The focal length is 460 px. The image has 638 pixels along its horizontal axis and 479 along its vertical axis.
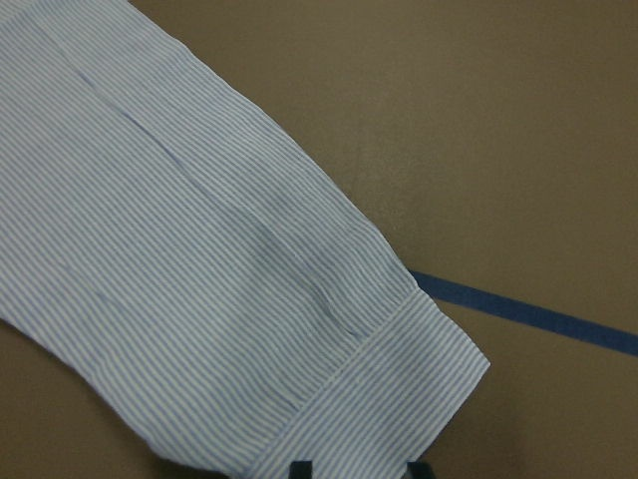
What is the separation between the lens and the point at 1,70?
22.9cm

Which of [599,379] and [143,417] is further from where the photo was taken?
[599,379]

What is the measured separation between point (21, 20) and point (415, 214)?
22.8 centimetres

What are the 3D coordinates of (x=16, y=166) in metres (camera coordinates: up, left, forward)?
(0.032, 0.136, 0.206)

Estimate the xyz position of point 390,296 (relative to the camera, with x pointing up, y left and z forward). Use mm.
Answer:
(-25, -30, 196)

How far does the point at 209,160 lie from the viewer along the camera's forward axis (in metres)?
0.21

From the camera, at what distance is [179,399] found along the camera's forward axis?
171 millimetres

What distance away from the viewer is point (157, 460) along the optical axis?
166 millimetres

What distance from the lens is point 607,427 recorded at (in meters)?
0.18

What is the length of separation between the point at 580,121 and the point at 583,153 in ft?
0.07

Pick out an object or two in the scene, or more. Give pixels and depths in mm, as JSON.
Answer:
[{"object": "cuff", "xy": [398, 368], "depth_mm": 185}]

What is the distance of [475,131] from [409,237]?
0.245 ft

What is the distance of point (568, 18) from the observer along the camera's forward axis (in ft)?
0.94

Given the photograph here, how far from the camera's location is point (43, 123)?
218 millimetres

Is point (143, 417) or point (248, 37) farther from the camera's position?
point (248, 37)

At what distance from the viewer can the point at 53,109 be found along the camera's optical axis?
0.22 meters

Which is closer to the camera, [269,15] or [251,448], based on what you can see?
[251,448]

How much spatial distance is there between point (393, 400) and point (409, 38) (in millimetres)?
200
